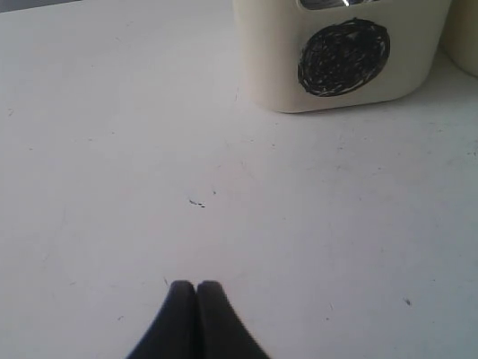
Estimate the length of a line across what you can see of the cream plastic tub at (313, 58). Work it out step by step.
Physical size ≈ 14.5 cm
Edges: (243, 56), (433, 56)
Size in the image = 433 − 243 = 190 px
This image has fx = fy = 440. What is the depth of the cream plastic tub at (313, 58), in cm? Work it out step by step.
Depth = focal length × physical size ÷ size in the image = 440 × 14.5 ÷ 190 = 33.6 cm
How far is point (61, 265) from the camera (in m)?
0.30
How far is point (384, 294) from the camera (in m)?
0.25
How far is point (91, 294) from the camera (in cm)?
27.5
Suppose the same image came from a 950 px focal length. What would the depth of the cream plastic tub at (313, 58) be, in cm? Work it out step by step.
Depth = focal length × physical size ÷ size in the image = 950 × 14.5 ÷ 190 = 72.5 cm
